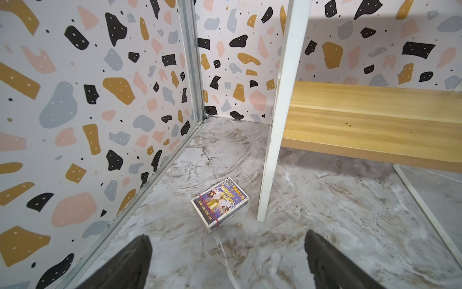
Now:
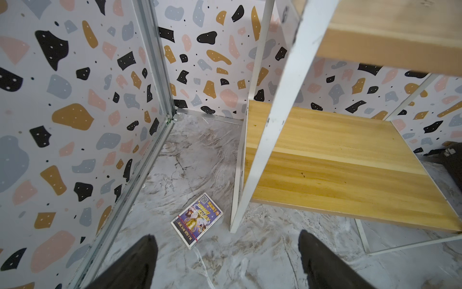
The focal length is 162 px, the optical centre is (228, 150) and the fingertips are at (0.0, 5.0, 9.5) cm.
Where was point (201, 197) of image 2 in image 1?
[225, 180]
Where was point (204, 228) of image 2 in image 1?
[227, 210]
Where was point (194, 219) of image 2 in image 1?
[216, 199]
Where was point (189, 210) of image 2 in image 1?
[211, 191]
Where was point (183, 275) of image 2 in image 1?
[199, 260]
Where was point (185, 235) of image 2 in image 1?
[205, 214]
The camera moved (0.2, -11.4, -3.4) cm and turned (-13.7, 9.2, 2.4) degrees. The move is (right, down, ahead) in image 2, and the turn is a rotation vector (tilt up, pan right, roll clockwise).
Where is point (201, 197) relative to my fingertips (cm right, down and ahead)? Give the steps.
In image 1: (225, 180)
Lens distortion: small
With the camera's turn undone = (225, 180) rotated by (13.7, -9.2, -2.4) degrees = (199, 142)
Shift in y = 142 - 197 = -55 px
Pixels from centre = 142 - 150 = -8 px
Depth = (focal length · move down - pixels from centre · move ahead) / shift = (162 · (-11.4) - (-8) · (-3.4)) / (-55) = (-1846.8 - 27.2) / (-55) = -1874 / (-55) = 34.1 cm
Right of the camera ≈ -5.8 cm
Down from the camera ≈ 9.3 cm
From the fingertips = (right, down, depth) - fingertips = (-5.8, 9.3, 34.1) - (0.0, 5.0, 9.5) = (-5.8, 4.3, 24.6) cm
If I closed now, would that point be between the fingertips? no
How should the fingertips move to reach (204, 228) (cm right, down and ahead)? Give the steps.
In image 1: (227, 210)
Lens distortion: small
With the camera's turn undone = (227, 210) rotated by (13.7, -9.2, -2.4) degrees = (203, 170)
Shift in y = 170 - 228 = -58 px
Pixels from centre = 170 - 150 = 20 px
Depth = (focal length · move down - pixels from centre · move ahead) / shift = (162 · (-11.4) - 20 · (-3.4)) / (-58) = (-1846.8 - (-68)) / (-58) = -1778.8 / (-58) = 30.7 cm
Right of the camera ≈ -4.5 cm
Down from the camera ≈ 13.8 cm
From the fingertips = (right, down, depth) - fingertips = (-4.5, 13.8, 30.7) - (0.0, 5.0, 9.5) = (-4.5, 8.8, 21.2) cm
If I closed now, would that point be between the fingertips? no
